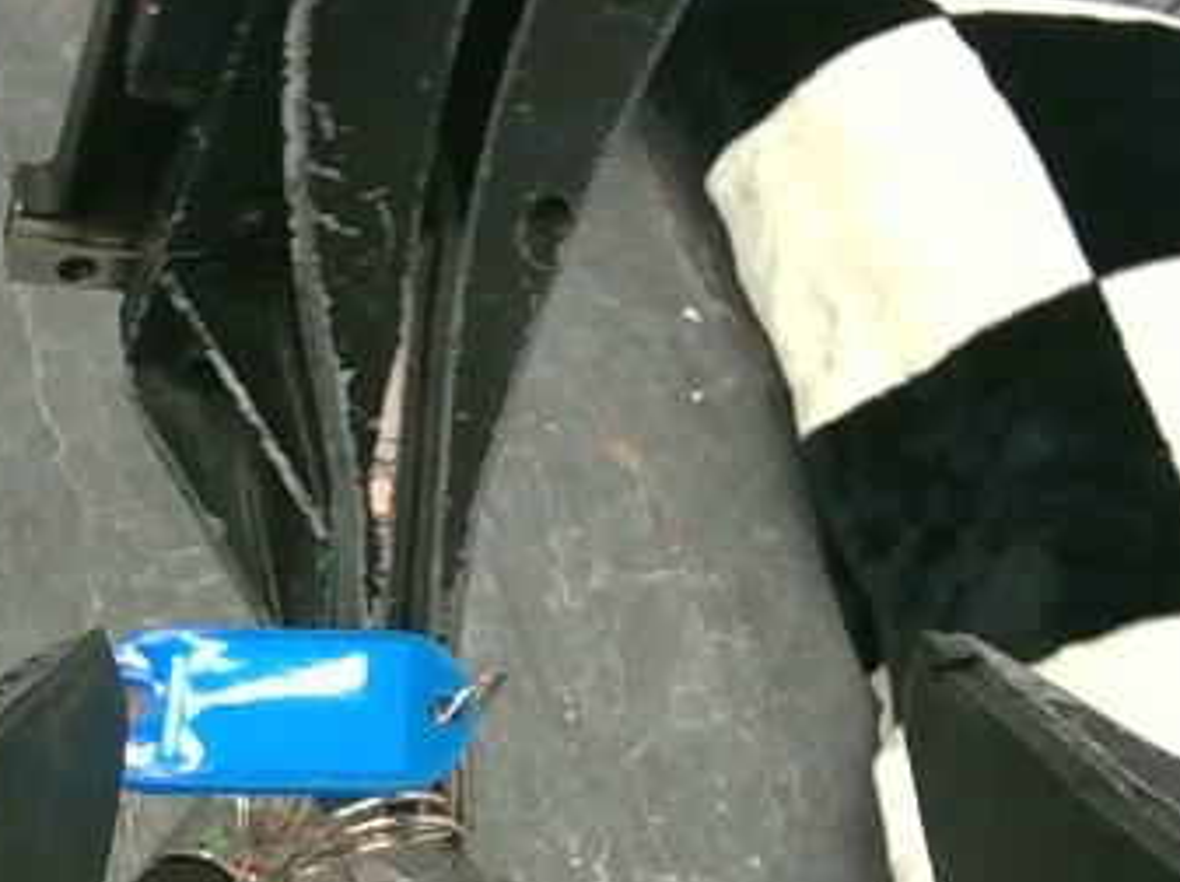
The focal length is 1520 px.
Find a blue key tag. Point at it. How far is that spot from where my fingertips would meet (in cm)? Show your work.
Where the fingertips would meet: at (512, 666), depth ≈ 15.0 cm
Blue key tag: at (302, 715), depth ≈ 17.9 cm
Forward = object depth - fingertip depth = 17.9 - 15.0 = 2.9 cm
Right of the fingertips ≈ -2.5 cm
Down from the fingertips ≈ 0.9 cm
Distance = sqrt(forward^2 + right^2 + down^2) = sqrt(2.9^2 + (-2.5)^2 + 0.9^2) = 3.9 cm
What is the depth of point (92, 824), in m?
0.139
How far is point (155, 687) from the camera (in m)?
0.180
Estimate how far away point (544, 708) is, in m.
0.629
